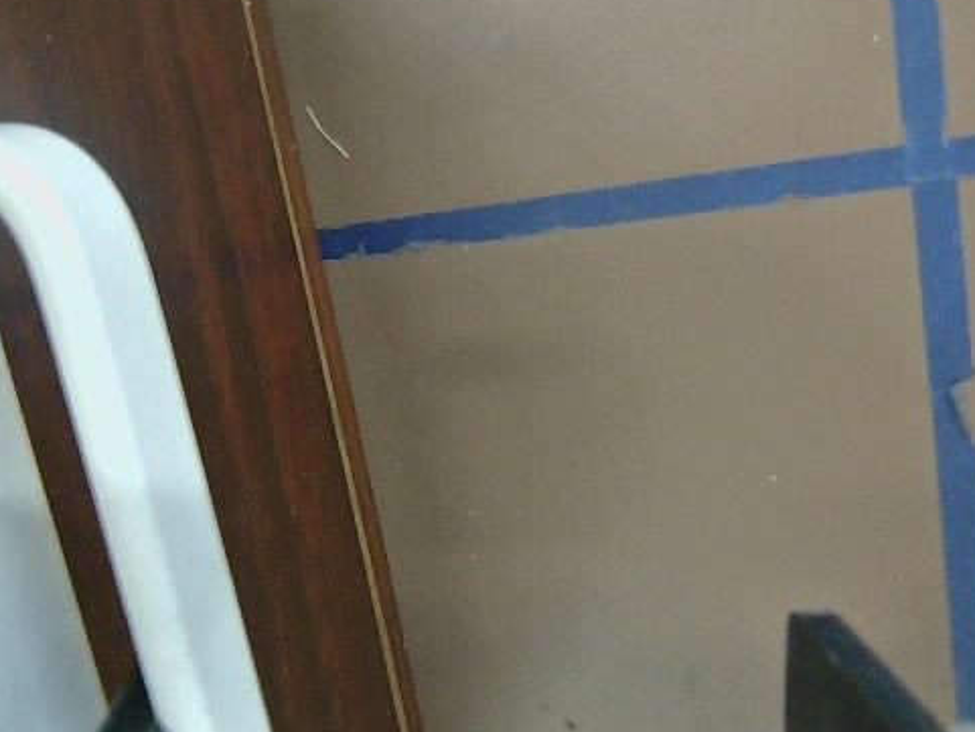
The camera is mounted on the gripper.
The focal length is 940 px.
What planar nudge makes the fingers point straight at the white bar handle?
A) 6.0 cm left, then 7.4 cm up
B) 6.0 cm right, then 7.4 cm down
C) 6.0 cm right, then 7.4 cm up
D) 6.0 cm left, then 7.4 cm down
A
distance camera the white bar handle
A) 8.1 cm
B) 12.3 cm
B
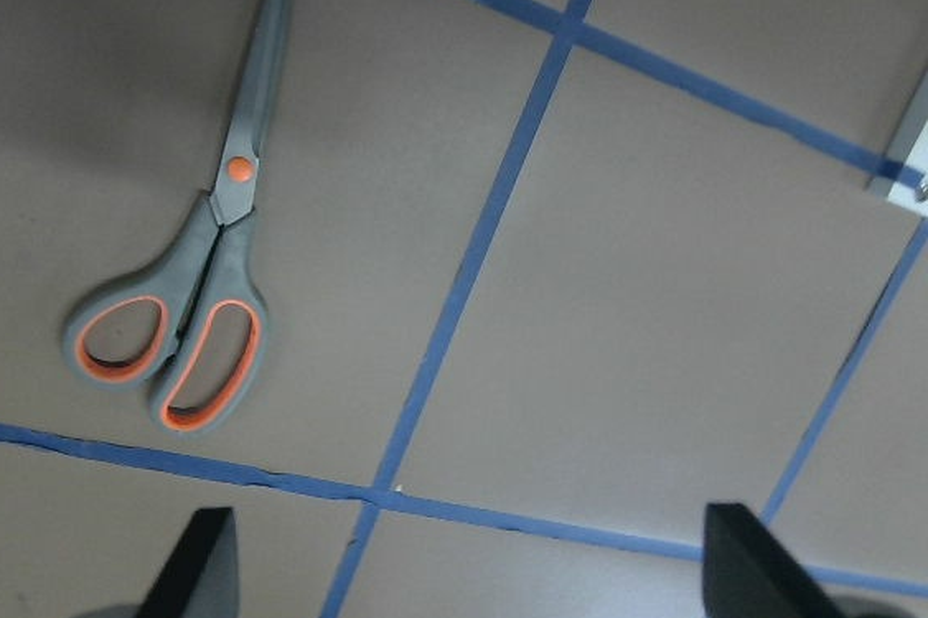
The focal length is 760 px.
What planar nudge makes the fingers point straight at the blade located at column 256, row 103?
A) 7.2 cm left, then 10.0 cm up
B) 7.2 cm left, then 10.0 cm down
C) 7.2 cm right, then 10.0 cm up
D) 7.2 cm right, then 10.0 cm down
A
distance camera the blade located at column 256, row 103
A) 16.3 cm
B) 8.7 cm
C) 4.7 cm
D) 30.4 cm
D
